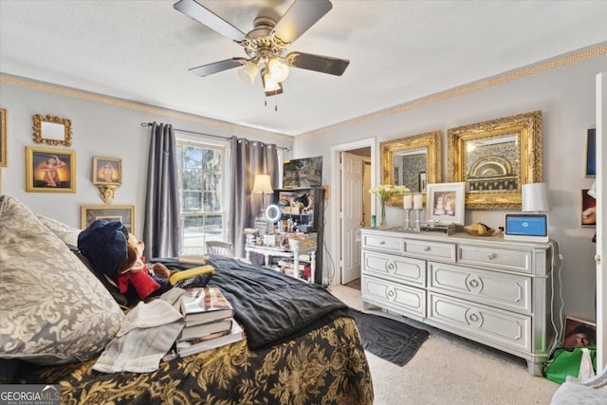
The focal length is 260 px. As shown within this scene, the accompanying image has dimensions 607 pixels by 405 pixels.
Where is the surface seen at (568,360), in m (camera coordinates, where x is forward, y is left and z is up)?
(1.88, -1.92, -1.15)

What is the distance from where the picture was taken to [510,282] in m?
2.03

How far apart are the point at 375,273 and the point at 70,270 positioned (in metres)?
2.65

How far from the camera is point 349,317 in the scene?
54.2 inches

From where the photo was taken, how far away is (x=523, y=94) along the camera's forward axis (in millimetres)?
2330

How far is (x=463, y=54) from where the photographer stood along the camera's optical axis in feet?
6.94

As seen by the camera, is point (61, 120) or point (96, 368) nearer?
point (96, 368)

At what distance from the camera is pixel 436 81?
259 centimetres

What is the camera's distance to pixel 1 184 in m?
2.39

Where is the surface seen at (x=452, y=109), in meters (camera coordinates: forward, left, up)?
(2.76, -1.58, 0.99)

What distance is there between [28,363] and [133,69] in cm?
236

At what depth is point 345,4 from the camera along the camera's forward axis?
5.14 feet

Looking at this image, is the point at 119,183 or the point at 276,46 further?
the point at 119,183

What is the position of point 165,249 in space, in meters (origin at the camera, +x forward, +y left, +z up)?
(3.21, 1.71, -0.59)

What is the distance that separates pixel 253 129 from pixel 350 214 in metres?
2.10

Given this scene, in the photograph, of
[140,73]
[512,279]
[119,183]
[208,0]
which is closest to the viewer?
[208,0]

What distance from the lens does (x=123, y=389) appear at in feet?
2.64

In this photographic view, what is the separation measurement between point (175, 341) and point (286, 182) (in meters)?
3.60

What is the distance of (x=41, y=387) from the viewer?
76 centimetres

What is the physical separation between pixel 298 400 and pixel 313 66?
1.87 m

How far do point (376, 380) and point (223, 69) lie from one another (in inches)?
99.1

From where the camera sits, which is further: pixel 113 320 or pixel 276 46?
pixel 276 46

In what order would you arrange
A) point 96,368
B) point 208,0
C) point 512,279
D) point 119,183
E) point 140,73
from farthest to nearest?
point 119,183 > point 140,73 > point 512,279 > point 208,0 > point 96,368
